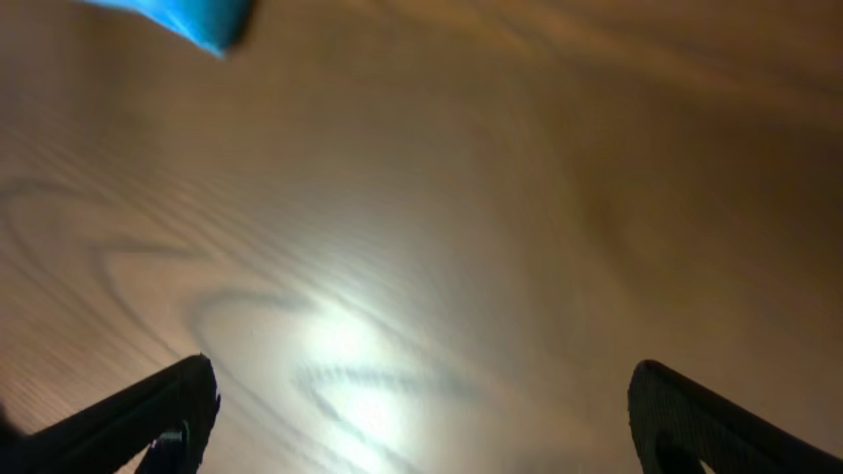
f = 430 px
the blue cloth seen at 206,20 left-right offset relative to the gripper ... left 13.2 centimeters
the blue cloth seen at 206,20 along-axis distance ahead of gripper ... 22.0 centimeters
